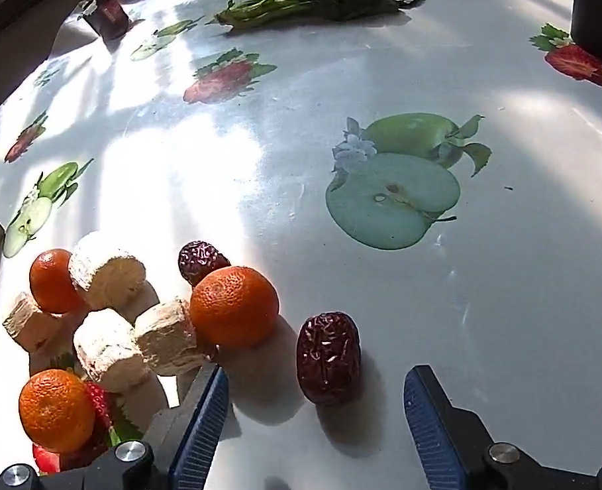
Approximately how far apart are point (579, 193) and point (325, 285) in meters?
0.122

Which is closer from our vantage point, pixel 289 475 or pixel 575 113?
pixel 289 475

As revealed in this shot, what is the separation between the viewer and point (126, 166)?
25.6 centimetres

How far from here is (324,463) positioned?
0.393 ft

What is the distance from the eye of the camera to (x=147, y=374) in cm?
15.8

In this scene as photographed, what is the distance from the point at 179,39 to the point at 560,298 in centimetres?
42.0

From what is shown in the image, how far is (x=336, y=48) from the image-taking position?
0.905 feet

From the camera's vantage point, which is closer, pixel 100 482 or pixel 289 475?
pixel 100 482

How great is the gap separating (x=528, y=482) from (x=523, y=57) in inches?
10.14

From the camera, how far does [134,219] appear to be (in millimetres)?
219

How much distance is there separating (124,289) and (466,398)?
5.94 inches

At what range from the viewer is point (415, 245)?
159mm

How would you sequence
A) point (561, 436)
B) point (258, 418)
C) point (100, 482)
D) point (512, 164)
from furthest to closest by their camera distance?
point (512, 164)
point (258, 418)
point (561, 436)
point (100, 482)

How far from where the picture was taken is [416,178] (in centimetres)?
18.1

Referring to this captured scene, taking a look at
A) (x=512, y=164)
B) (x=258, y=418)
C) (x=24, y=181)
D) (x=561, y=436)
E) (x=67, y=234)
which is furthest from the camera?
(x=24, y=181)

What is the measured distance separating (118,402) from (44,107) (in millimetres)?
442

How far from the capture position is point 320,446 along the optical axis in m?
0.124

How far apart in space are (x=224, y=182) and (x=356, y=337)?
12.0 cm

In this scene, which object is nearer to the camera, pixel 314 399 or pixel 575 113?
pixel 314 399

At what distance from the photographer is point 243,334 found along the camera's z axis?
0.458 ft

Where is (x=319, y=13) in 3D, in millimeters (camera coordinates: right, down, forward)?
(15, -203, 315)

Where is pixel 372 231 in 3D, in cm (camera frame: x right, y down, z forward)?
(3.0, -0.6, 17.0)

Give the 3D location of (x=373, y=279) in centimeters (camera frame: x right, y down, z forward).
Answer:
(2.8, 1.3, 15.6)
